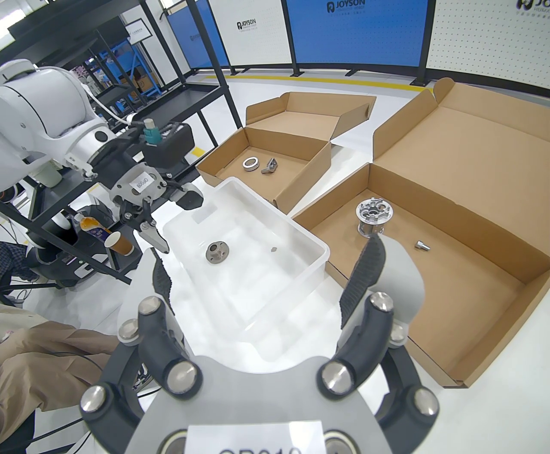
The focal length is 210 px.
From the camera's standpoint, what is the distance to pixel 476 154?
330 millimetres

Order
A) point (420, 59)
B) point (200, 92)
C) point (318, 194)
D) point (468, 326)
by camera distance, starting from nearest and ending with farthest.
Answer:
1. point (468, 326)
2. point (318, 194)
3. point (200, 92)
4. point (420, 59)

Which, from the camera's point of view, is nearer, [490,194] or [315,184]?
[490,194]

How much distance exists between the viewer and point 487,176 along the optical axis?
12.06 inches

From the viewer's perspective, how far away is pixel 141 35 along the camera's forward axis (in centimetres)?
249.3

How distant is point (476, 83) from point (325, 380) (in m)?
2.200

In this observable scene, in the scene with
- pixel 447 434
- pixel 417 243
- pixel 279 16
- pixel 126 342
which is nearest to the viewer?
pixel 126 342

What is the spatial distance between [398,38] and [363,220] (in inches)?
78.86

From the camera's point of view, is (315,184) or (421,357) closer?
(421,357)

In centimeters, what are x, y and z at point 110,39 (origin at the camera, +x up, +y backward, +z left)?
(208.8, -206.6, 178.4)

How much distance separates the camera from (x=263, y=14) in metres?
2.133

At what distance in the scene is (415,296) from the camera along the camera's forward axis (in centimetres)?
7.4

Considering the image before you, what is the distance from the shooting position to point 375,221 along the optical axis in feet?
1.105

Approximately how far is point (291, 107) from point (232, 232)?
0.530 m

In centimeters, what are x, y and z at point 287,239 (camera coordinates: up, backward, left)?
(-2.9, -41.1, -3.3)

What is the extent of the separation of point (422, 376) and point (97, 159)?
0.508m

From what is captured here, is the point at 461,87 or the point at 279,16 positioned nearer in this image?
the point at 461,87

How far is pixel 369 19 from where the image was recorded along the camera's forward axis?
1.500 meters

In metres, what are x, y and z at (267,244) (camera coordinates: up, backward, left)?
(-0.043, -0.443, 0.007)

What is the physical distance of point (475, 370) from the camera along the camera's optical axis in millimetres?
193

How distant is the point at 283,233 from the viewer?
0.407 meters

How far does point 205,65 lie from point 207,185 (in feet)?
12.585

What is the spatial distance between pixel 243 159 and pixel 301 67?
2.291m
